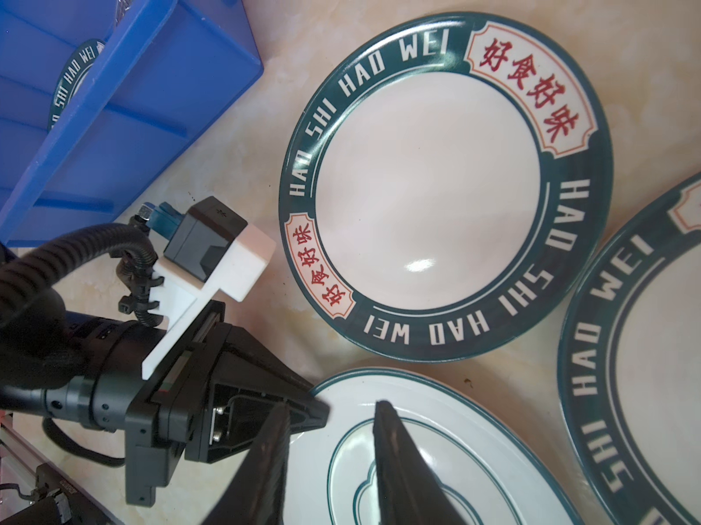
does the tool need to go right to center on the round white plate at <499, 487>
yes
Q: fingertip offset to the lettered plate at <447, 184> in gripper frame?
Should be 6.9 centimetres right, 4.3 centimetres up and 10.4 centimetres forward.
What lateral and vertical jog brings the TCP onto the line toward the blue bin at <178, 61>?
Just 10.4 centimetres left and 10.6 centimetres up.
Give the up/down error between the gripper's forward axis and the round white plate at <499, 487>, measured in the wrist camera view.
About 8.3 centimetres down.
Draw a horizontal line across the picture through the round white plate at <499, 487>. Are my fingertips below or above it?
In the picture, the fingertips are above the round white plate at <499, 487>.
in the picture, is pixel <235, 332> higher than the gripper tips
Yes.
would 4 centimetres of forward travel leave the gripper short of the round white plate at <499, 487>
no
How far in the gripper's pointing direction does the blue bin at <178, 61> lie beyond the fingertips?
Around 18.0 centimetres to go.
